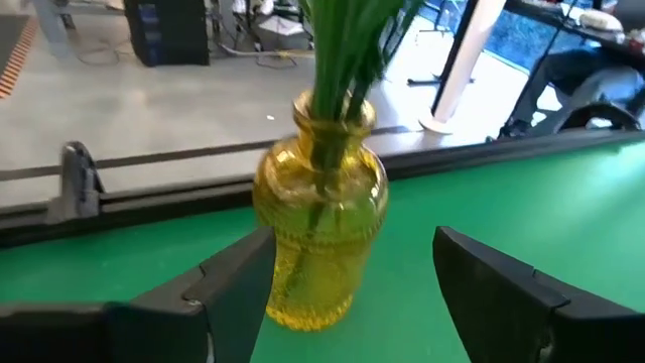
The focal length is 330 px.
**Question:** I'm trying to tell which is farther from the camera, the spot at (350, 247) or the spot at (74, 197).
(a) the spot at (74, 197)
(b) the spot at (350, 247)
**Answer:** a

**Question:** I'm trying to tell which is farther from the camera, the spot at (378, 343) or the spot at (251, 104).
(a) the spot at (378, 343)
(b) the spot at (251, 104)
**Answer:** b

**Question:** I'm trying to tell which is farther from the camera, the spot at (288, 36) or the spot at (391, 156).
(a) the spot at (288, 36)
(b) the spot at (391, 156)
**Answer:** a

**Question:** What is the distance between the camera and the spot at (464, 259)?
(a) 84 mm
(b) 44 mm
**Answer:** a

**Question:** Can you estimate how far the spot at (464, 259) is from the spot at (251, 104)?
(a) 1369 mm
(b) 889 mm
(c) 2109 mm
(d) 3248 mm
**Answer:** c

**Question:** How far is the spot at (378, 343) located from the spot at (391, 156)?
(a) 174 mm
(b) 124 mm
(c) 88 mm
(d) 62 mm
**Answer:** a

